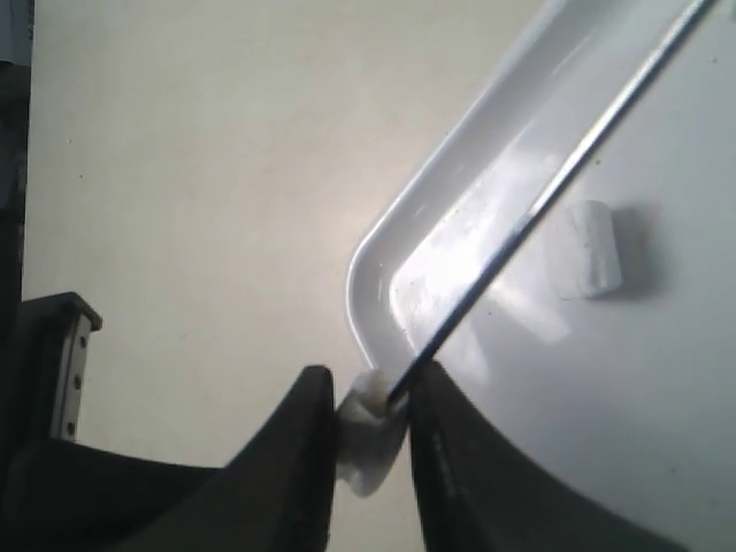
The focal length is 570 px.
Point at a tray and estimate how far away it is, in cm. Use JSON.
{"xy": [612, 390], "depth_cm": 17.2}
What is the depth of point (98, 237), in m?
0.538
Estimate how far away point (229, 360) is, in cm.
34.6
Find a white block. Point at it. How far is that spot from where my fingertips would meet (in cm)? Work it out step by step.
Where the fingertips would meet: at (373, 411), depth ~ 12.0 cm
White block: at (583, 267), depth ~ 16.4 cm
Ahead = object depth - fingertip depth = 16.4 - 12.0 = 4.4 cm
Right of the fingertips ~ 6.1 cm
Down from the fingertips ~ -2.9 cm
Straight-line distance = sqrt(ahead**2 + right**2 + down**2) = sqrt(4.4**2 + 6.1**2 + (-2.9)**2) = 8.1 cm
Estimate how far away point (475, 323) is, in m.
0.210
